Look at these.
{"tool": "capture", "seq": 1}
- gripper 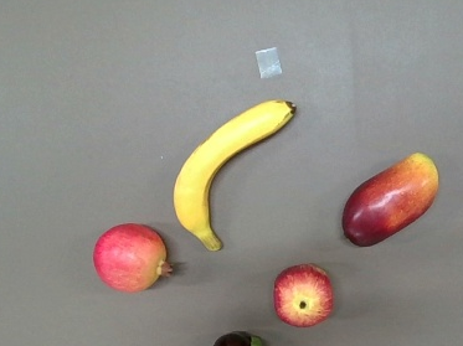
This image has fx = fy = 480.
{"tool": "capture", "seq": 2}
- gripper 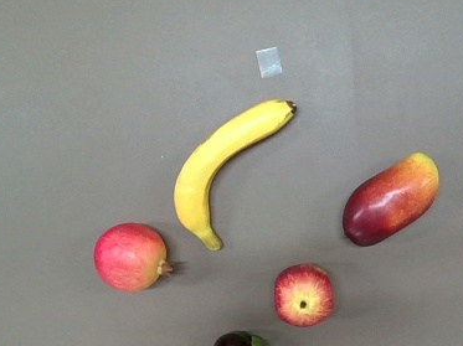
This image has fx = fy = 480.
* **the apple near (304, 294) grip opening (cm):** 6
